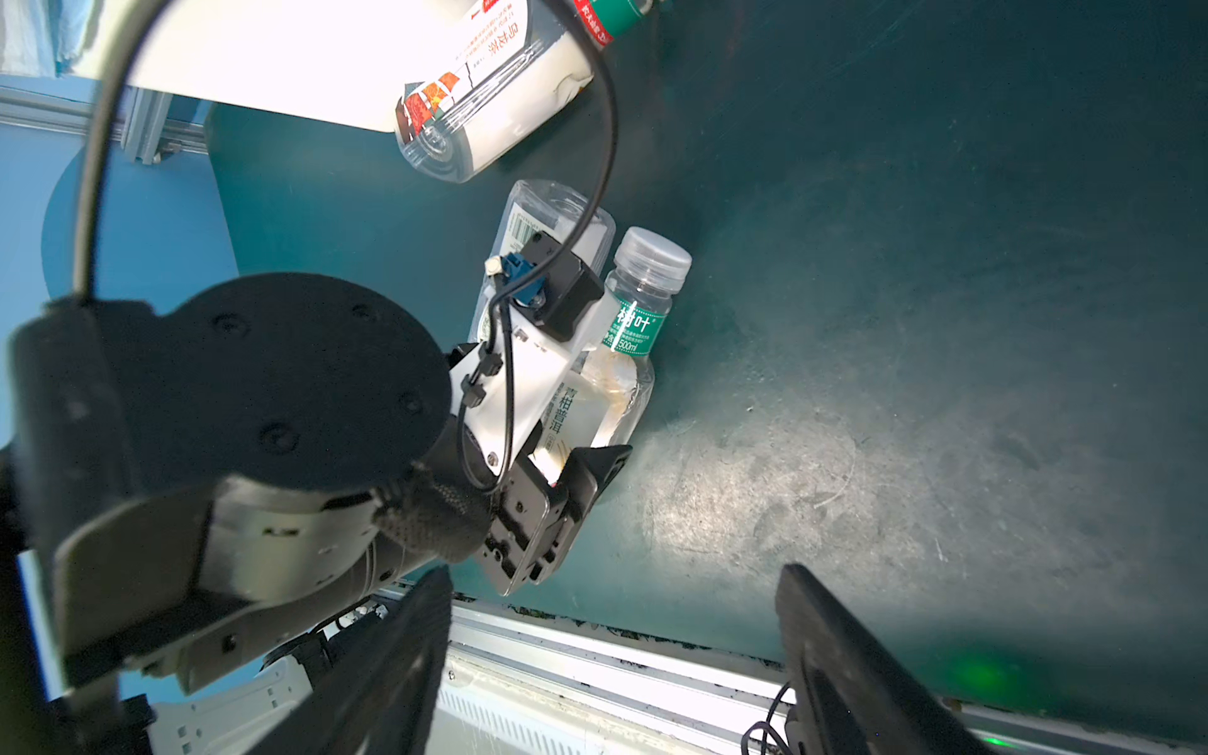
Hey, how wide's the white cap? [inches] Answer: about 1.0 in
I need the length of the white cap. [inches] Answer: about 1.5 in
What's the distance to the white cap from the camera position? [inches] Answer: about 8.7 in
